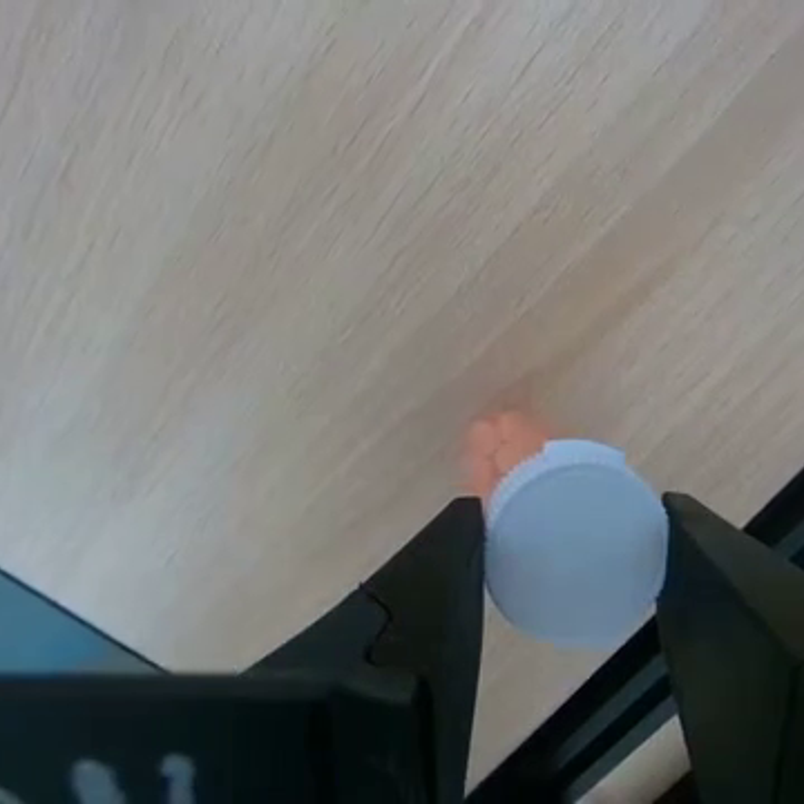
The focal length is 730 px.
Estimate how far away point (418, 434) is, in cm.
16.3
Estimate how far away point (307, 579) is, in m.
0.18
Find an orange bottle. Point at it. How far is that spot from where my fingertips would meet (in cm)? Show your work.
Where the fingertips would meet: pixel (561, 531), depth ~ 10.9 cm
Orange bottle: pixel (566, 566), depth ~ 9.9 cm
Forward = object depth - fingertip depth = 9.9 - 10.9 = -1.0 cm
Right of the fingertips ~ 0.0 cm
Down from the fingertips ~ 0.3 cm
Straight-line distance = sqrt(forward**2 + right**2 + down**2) = sqrt((-1.0)**2 + 0.0**2 + 0.3**2) = 1.0 cm
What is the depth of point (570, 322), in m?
0.15
